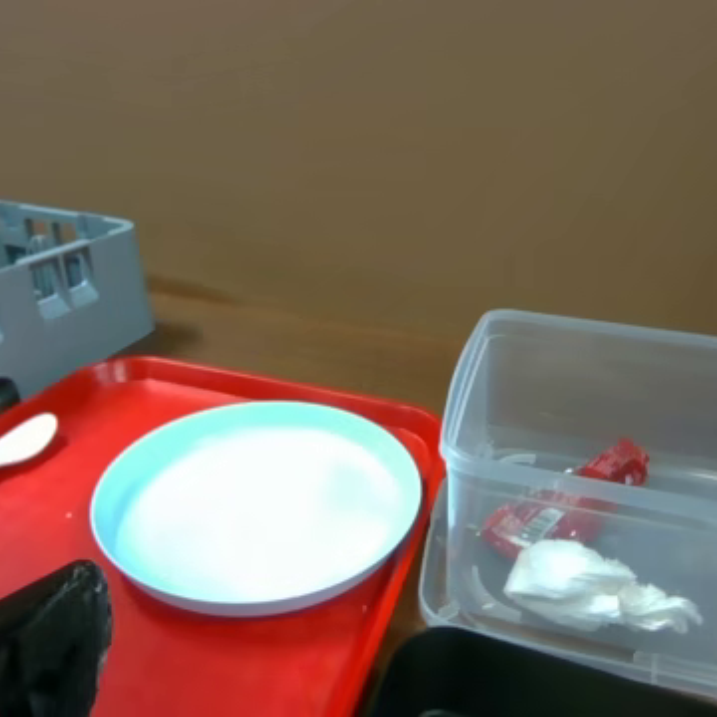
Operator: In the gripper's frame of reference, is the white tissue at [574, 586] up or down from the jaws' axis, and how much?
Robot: 0.147m down.
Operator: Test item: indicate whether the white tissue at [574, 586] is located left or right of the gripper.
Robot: Right.
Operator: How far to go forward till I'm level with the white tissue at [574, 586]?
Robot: Roughly 0.153m.
